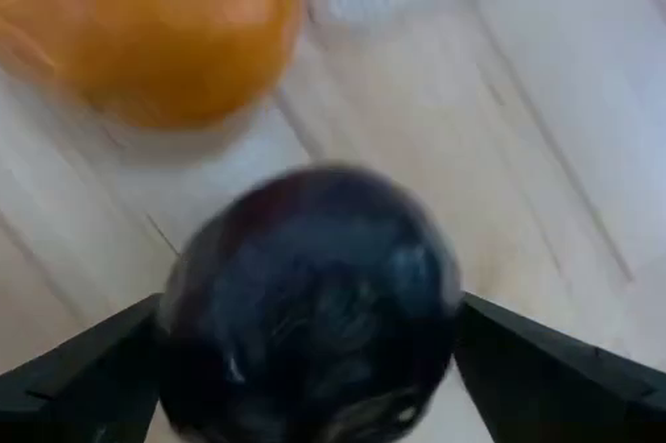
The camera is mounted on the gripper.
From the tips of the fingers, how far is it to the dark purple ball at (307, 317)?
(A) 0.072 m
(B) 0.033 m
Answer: B
